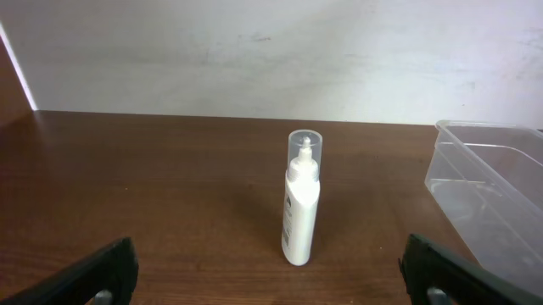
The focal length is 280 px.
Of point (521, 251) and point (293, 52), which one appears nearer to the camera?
point (521, 251)

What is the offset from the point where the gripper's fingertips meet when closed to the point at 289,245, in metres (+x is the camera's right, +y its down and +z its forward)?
(0.018, 0.059, 0.181)

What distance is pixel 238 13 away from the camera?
1.700 ft

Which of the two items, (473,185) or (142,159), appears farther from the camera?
(142,159)

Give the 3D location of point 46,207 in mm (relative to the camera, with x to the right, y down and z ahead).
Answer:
(-293, 70, 353)

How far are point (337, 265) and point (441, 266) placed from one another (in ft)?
0.77

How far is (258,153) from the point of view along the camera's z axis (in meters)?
0.49

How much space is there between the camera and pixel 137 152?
18.93 inches

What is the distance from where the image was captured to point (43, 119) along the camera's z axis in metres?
0.58

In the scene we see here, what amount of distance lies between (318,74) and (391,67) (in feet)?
0.49

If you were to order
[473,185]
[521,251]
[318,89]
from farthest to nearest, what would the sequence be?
[318,89]
[473,185]
[521,251]

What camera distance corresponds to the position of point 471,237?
312 mm

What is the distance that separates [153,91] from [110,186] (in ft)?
0.91

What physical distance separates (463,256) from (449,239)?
2.5 centimetres

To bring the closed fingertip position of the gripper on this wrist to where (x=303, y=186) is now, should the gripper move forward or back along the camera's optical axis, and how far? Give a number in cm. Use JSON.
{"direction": "forward", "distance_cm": 14.9}

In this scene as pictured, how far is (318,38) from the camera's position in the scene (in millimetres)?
537

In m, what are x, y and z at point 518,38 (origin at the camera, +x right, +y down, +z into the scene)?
(0.477, -0.223, 0.529)

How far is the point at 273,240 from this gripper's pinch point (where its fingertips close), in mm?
233

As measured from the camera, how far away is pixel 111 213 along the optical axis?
0.35 meters

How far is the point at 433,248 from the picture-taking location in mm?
81

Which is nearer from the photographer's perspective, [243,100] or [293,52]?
[293,52]

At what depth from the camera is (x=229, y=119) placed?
61.4 centimetres

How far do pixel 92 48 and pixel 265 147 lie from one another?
41.3 centimetres

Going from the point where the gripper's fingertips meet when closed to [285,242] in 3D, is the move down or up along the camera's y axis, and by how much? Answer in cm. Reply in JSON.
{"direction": "down", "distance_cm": 5.8}

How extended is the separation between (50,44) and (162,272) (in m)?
0.56

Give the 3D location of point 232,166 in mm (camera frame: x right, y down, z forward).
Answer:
(-66, 21, 450)

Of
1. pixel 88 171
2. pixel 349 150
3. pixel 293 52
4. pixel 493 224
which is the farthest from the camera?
pixel 293 52
